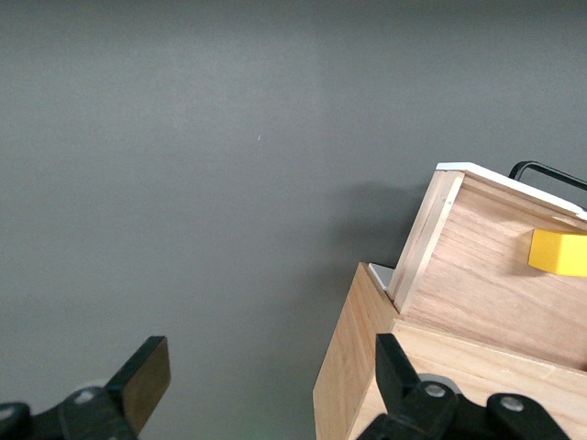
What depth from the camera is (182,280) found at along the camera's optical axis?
59.0 centimetres

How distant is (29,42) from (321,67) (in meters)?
0.423

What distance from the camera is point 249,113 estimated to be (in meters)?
0.531

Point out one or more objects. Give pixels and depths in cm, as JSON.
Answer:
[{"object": "block", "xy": [559, 252], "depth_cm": 42.3}, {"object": "drawer", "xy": [495, 258], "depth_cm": 46.0}]

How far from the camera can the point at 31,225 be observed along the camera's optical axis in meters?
0.570

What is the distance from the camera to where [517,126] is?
0.536 metres

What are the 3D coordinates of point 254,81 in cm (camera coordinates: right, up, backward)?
(-6.2, 21.0, -52.2)

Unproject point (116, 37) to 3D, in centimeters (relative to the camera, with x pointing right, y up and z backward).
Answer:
(-25.9, 27.0, -50.9)

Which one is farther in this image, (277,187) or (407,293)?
(277,187)

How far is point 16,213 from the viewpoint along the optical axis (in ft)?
1.853

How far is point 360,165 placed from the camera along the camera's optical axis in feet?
1.800

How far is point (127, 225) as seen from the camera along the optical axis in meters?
0.570

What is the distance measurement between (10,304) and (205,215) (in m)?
0.376

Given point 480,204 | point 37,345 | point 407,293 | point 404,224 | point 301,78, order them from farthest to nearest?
point 37,345 > point 404,224 > point 301,78 > point 480,204 > point 407,293

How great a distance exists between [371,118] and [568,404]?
43.2 centimetres

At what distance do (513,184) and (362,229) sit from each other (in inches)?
9.28

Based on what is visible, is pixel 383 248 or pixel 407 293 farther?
pixel 383 248

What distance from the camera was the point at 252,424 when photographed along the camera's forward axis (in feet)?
2.144
